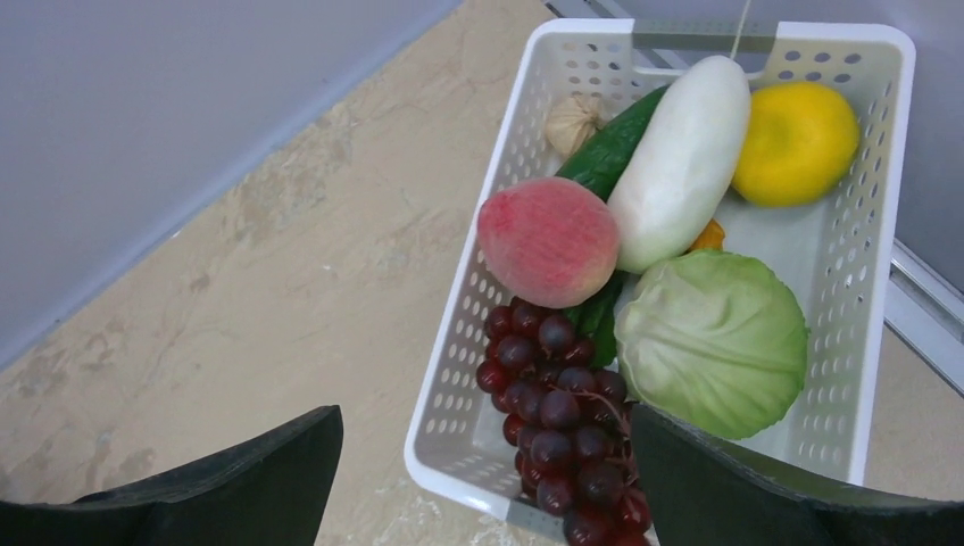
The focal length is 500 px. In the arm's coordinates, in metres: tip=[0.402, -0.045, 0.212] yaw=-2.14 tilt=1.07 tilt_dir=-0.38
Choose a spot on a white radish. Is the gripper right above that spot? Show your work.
White radish: at (674, 181)
Spot straight below the gripper: (553, 415)
Offset right in the image ≈ 0.070 m
Offset up in the image ≈ 0.121 m
Image right, in the arm's axes = (cos(yaw), sin(yaw)) = (cos(-2.14), sin(-2.14)) = (-0.539, -0.842)
Image up, in the arm's axes = (-sin(yaw), cos(yaw)) = (0.842, -0.539)
Move = offset right × image right + offset up × image up = 0.070 × (-0.539, -0.842) + 0.121 × (0.842, -0.539) = (0.064, -0.124) m
Target = tip + move = (0.402, -0.045) + (0.064, -0.124) = (0.466, -0.169) m
Distance to move = √(0.064² + (-0.124)²) = 0.140 m
Lined up (within 0.02 m)? 0.140 ≥ 0.02, so no
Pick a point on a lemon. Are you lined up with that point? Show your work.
Lemon: at (802, 142)
Spot straight below the gripper: (553, 415)
Offset right in the image ≈ 0.139 m
Offset up in the image ≈ 0.142 m
Image right, in the arm's axes = (cos(yaw), sin(yaw)) = (cos(-2.14), sin(-2.14)) = (-0.539, -0.842)
Image up, in the arm's axes = (-sin(yaw), cos(yaw)) = (0.842, -0.539)
Move = offset right × image right + offset up × image up = 0.139 × (-0.539, -0.842) + 0.142 × (0.842, -0.539) = (0.045, -0.194) m
Target = tip + move = (0.402, -0.045) + (0.045, -0.194) = (0.447, -0.239) m
Distance to move = √(0.045² + (-0.194)²) = 0.199 m
Lined up (within 0.02 m)? 0.199 ≥ 0.02, so no
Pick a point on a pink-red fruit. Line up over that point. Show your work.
Pink-red fruit: at (547, 230)
Spot straight below the gripper: (553, 415)
Offset right in the image ≈ 0.006 m
Offset up in the image ≈ 0.088 m
Image right, in the arm's axes = (cos(yaw), sin(yaw)) = (cos(-2.14), sin(-2.14)) = (-0.539, -0.842)
Image up, in the arm's axes = (-sin(yaw), cos(yaw)) = (0.842, -0.539)
Move = offset right × image right + offset up × image up = 0.006 × (-0.539, -0.842) + 0.088 × (0.842, -0.539) = (0.071, -0.052) m
Target = tip + move = (0.402, -0.045) + (0.071, -0.052) = (0.473, -0.097) m
Distance to move = √(0.071² + (-0.052)²) = 0.088 m
Lined up already (within 0.02 m)? 0.088 ≥ 0.02, so no
